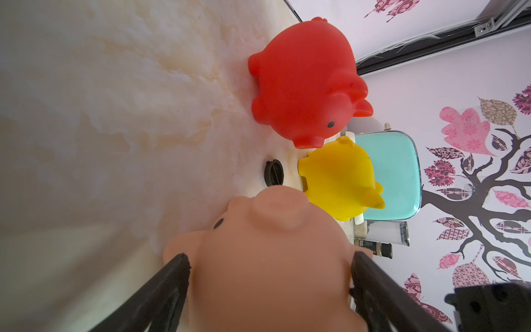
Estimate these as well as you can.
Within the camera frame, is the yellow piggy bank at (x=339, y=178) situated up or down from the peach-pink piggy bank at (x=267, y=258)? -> up
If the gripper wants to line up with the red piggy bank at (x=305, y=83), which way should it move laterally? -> right
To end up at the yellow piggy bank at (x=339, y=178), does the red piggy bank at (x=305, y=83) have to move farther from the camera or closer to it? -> farther
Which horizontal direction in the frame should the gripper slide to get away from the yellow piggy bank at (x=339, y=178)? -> left
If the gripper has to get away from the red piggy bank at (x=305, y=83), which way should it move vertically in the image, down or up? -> down
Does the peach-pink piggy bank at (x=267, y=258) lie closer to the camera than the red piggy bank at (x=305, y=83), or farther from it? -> closer
